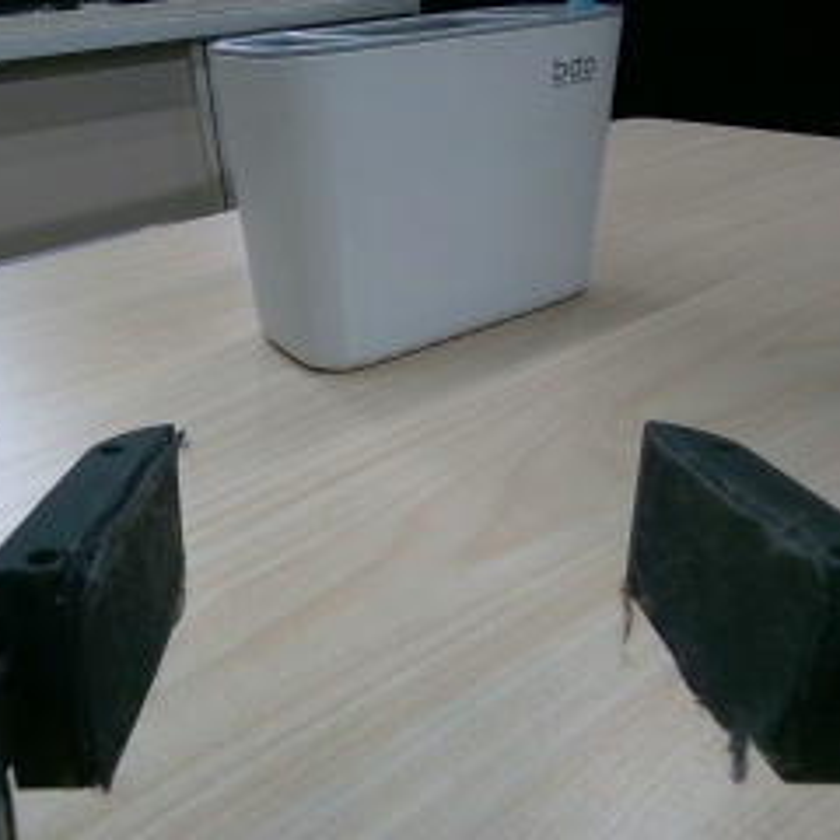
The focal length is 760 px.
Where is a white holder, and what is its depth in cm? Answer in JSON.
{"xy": [414, 173], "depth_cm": 25.5}
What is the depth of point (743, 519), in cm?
7.7
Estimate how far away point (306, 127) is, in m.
0.234
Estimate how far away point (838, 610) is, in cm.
6.6
